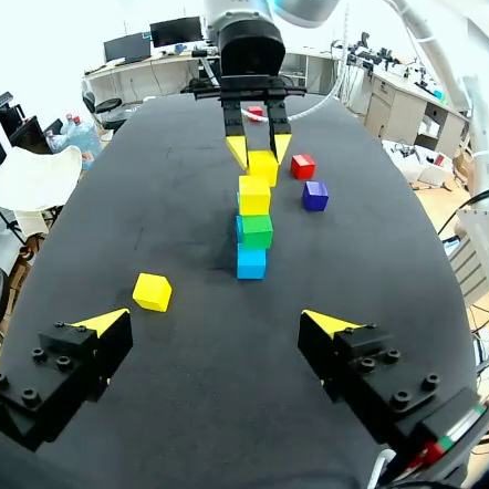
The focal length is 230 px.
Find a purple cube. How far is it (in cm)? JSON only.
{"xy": [315, 196], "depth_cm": 30.4}
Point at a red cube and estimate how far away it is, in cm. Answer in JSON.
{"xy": [303, 163], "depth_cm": 35.3}
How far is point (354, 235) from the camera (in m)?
0.29
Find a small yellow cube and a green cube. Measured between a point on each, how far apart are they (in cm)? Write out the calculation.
Small yellow cube: at (263, 165), depth ≈ 24.5 cm
Green cube: at (256, 226), depth ≈ 23.7 cm
Difference across the image ≈ 6.8 cm
Depth difference = 24.5 - 23.7 = 0.8 cm
Total distance = √(difference across the image² + depth difference²) = √(6.8² + 0.8²) = 6.8 cm
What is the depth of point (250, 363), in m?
0.20
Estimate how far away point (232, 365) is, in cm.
20.2
